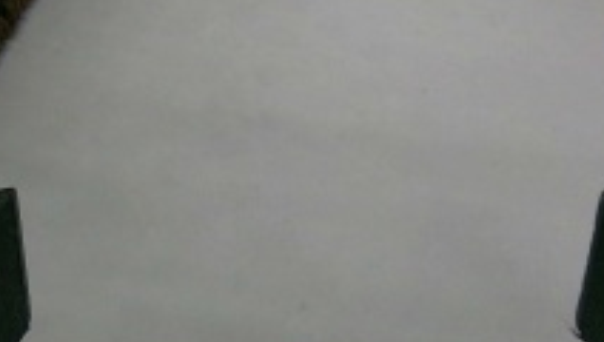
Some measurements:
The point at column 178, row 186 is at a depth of 6.8 inches.
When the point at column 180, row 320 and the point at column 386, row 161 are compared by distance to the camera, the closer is the point at column 180, row 320.
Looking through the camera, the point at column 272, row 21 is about 8.7 inches away.
